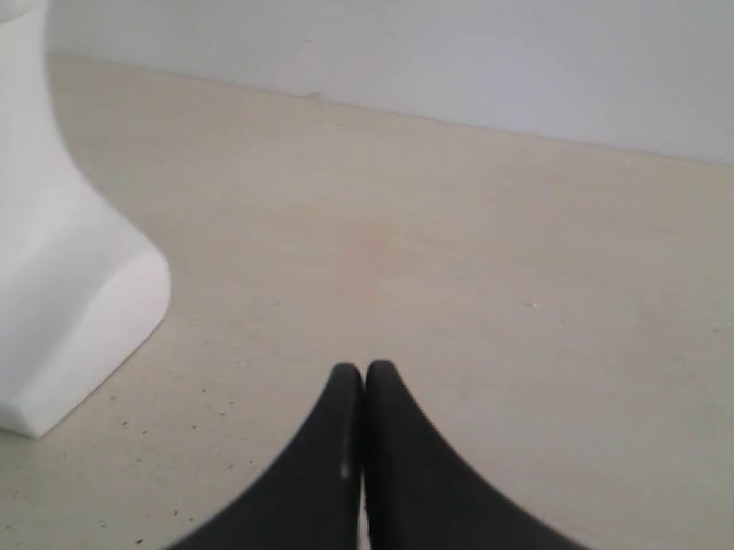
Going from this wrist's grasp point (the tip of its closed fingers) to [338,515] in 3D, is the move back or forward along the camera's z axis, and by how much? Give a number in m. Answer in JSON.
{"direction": "back", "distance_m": 0.055}

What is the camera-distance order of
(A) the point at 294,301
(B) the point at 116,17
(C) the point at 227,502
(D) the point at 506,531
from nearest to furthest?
1. (D) the point at 506,531
2. (C) the point at 227,502
3. (A) the point at 294,301
4. (B) the point at 116,17

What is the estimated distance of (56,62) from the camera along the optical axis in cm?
73.1

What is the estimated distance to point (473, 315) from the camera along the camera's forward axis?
404 millimetres

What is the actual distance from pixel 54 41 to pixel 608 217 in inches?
27.76

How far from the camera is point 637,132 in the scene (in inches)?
24.77

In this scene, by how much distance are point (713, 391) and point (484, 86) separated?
39.9cm

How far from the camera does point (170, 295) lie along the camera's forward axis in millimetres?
398

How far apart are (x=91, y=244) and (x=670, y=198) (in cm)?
52.2

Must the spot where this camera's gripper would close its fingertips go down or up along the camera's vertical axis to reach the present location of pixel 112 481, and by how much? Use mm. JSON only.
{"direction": "down", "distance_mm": 84}

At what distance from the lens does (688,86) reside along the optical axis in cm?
58.5

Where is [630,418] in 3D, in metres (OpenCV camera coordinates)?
(0.158, 0.101, 0.340)

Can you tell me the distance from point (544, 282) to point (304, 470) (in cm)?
39.3

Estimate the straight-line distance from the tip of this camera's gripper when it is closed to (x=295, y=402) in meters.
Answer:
0.222

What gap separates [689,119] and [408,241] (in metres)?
0.361

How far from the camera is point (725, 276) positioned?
46.7cm

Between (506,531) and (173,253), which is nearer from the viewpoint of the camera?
(506,531)

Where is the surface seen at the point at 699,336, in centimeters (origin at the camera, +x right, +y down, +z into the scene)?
(23.6, 6.2, 40.4)

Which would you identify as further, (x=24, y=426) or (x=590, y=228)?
(x=590, y=228)

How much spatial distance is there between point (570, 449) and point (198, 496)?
20.1cm

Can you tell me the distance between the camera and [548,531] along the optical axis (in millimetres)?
63

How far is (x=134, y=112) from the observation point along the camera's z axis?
631 millimetres

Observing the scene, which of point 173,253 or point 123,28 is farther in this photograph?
point 123,28

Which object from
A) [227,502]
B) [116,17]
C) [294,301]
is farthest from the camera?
[116,17]

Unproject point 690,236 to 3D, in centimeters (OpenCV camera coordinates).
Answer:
(29.2, -1.2, 51.2)

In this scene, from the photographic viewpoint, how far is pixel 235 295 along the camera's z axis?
403 mm

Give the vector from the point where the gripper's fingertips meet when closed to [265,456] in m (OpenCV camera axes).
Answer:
(-0.052, 0.078, 0.181)
